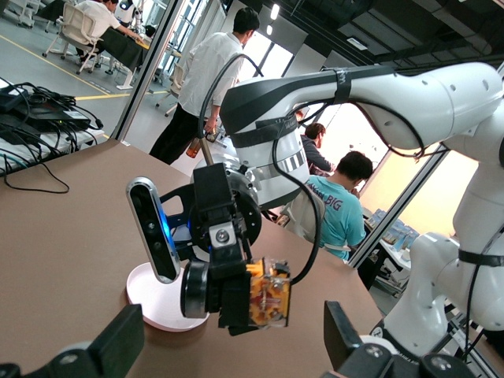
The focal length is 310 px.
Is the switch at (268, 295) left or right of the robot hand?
right
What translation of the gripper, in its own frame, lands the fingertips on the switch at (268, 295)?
right: 23 mm, then down: 52 mm, then forward: 133 mm
